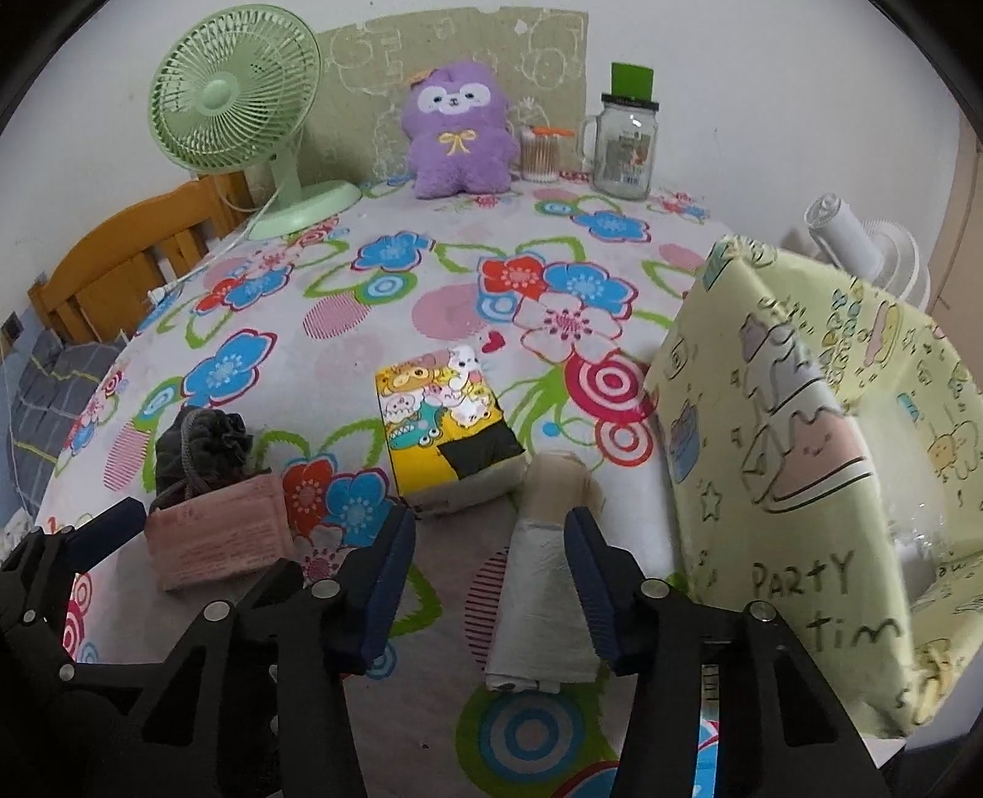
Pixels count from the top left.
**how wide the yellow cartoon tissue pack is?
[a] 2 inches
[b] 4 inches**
a

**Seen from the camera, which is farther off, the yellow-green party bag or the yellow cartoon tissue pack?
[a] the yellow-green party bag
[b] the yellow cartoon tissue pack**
b

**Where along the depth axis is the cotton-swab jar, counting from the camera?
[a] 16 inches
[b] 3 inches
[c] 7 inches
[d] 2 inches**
a

